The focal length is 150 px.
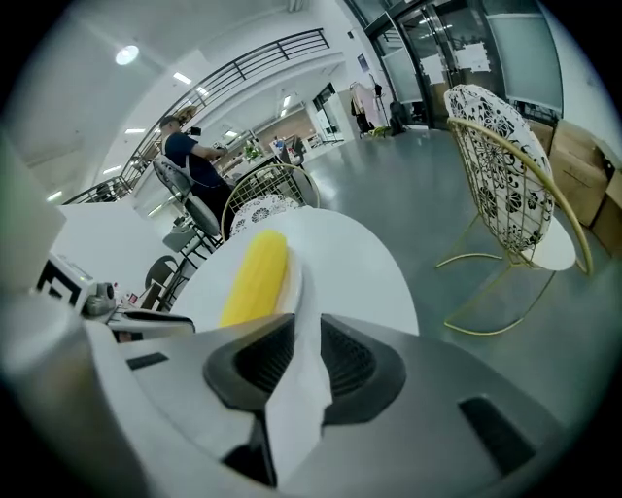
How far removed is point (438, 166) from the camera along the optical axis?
128.4 centimetres

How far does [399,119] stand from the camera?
2.437 meters

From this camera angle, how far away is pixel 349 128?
3.702 metres

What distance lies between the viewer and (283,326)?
89 mm

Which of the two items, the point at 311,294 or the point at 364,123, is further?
the point at 364,123

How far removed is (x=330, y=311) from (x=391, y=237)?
1020mm

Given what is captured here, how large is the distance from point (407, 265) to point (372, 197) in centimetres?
89.8

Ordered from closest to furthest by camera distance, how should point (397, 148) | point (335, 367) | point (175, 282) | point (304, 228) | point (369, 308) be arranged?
1. point (335, 367)
2. point (369, 308)
3. point (304, 228)
4. point (175, 282)
5. point (397, 148)

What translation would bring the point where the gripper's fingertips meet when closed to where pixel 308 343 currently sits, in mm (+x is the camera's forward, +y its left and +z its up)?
(15, -6, -39)

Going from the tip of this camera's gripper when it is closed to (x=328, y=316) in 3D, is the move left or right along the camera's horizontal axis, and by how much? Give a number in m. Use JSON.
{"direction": "right", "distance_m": 0.020}

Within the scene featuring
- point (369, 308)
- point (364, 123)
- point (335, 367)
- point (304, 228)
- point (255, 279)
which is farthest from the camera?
point (364, 123)

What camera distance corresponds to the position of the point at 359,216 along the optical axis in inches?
51.66

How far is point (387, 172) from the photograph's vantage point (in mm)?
1673

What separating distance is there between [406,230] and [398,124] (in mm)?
3400

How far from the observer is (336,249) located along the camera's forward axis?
0.185 metres

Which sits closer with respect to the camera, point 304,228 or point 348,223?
point 348,223

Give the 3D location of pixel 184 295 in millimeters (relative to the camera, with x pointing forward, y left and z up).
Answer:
(306, 333, -133)

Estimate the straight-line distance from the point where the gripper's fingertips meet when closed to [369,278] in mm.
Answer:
76

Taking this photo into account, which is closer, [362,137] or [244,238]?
[244,238]

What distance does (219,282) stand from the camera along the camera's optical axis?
26.7 cm

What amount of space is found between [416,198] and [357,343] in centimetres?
148.8

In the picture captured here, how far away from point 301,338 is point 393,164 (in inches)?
93.20

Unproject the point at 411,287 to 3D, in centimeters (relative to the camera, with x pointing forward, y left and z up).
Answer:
(67.4, -54.0, -22.5)

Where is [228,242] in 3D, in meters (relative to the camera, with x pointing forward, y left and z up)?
(0.383, 0.229, 0.007)

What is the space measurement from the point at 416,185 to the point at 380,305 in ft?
5.482

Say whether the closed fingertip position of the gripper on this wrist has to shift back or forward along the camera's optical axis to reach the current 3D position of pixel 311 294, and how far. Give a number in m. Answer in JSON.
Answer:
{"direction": "forward", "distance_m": 0.051}

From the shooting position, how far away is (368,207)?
1.341 m
